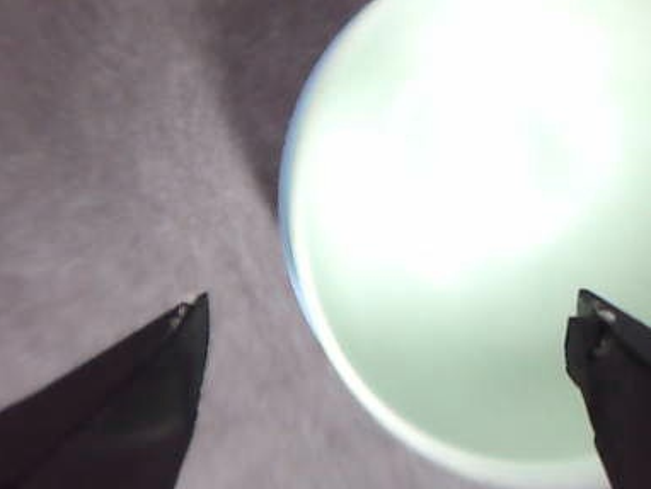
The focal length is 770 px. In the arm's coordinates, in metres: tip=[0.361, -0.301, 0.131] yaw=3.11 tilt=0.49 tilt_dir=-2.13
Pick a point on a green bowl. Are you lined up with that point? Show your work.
Green bowl: at (585, 101)
Where the gripper would land: (321, 283)
Gap right in the picture ≈ 0.095 m
Gap up in the picture ≈ 0.054 m
Picture right, in the arm's axes = (cos(yaw), sin(yaw)) = (cos(3.11), sin(3.11)) = (-1.000, 0.032)
Picture up, in the arm's axes = (-sin(yaw), cos(yaw)) = (-0.032, -1.000)
Move = gap right × picture right + gap up × picture up = 0.095 × (-1.000, 0.032) + 0.054 × (-0.032, -1.000) = (-0.097, -0.051) m
Goal = tip + move = (0.361, -0.301) + (-0.097, -0.051) = (0.264, -0.352) m
Length of the move = √((-0.097)² + (-0.051)²) = 0.110 m
Lined up (within 0.02 m)? 0.110 ≥ 0.02, so no
